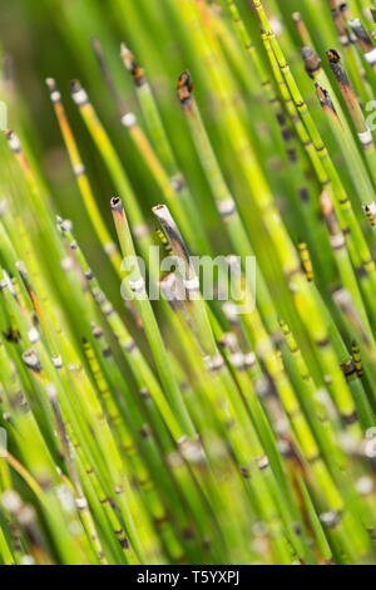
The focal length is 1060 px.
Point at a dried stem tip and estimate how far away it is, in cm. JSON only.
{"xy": [337, 68], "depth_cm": 53.4}
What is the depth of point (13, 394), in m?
0.517
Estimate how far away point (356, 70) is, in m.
0.616
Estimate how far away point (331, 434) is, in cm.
56.6
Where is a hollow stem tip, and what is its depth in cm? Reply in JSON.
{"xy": [171, 231], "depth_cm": 49.6}
